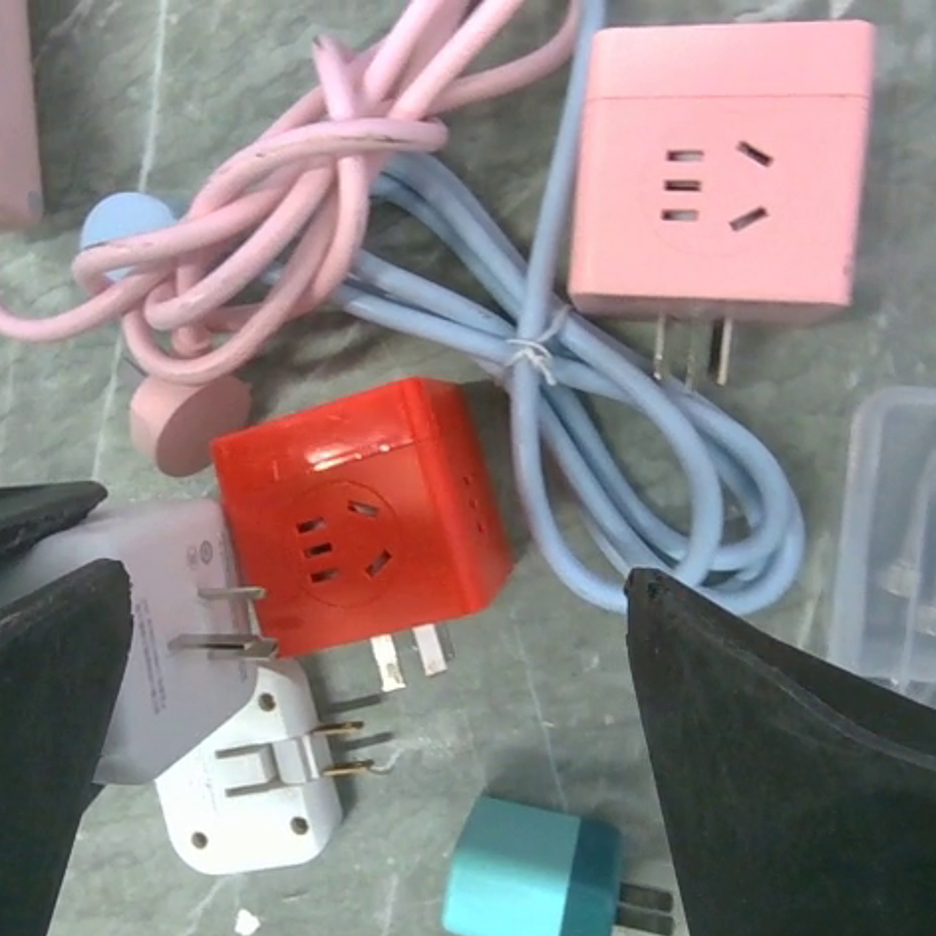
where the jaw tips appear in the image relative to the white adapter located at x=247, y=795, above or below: above
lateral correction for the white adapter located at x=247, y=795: left
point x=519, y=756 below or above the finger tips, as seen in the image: below
